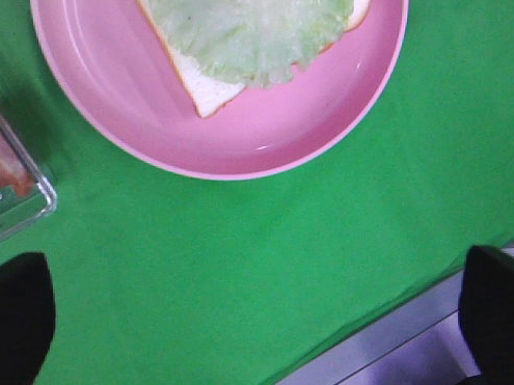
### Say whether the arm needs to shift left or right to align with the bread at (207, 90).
left

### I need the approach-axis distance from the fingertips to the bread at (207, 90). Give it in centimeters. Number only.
18.9

